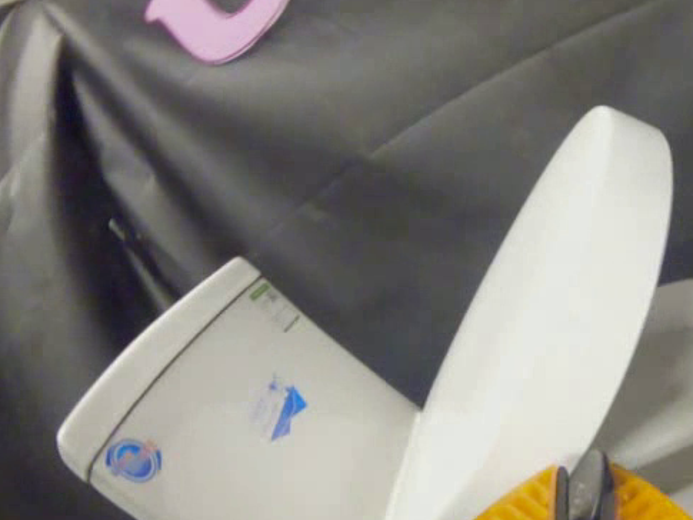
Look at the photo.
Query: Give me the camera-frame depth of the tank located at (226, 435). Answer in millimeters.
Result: 422 millimeters
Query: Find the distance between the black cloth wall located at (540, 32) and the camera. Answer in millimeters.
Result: 556 millimeters
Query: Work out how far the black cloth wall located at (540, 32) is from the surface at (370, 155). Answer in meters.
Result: 0.339 meters
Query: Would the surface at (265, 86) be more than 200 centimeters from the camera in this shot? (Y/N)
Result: N
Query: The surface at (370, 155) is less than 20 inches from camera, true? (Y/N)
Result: N
